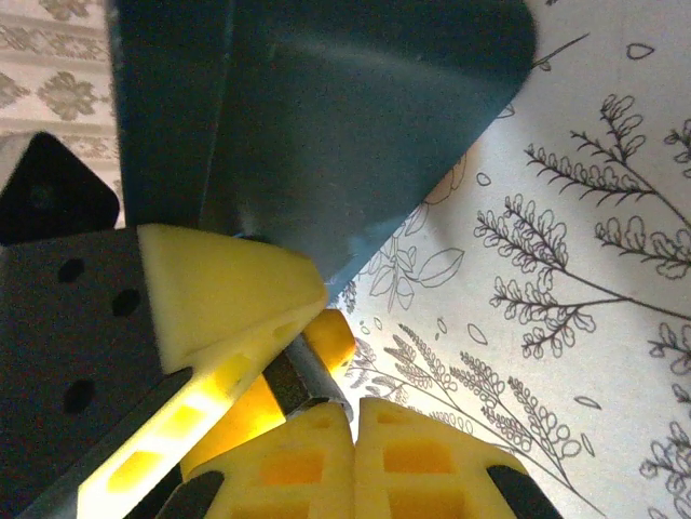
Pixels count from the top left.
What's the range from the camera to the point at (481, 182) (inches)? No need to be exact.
4 in
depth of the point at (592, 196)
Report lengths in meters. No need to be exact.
0.07 m
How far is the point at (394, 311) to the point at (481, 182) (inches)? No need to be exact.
2 in
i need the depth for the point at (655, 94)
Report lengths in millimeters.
64 mm
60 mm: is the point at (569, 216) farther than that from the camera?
yes
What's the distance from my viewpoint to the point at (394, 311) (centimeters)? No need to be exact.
14 cm
